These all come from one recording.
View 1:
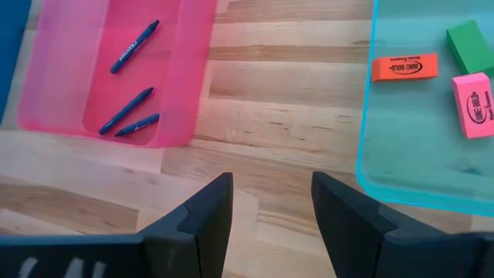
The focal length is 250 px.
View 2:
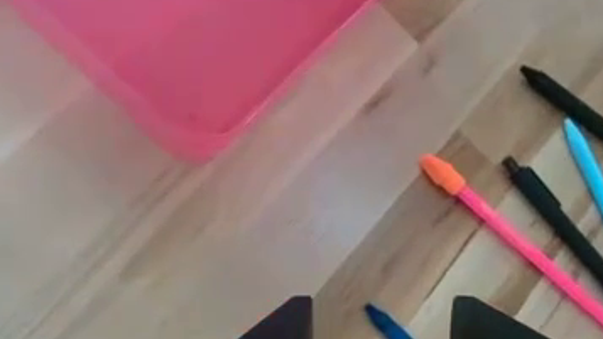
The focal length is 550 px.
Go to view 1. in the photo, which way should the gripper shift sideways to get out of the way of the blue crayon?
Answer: Right.
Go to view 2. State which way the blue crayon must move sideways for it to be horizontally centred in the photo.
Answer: Left.
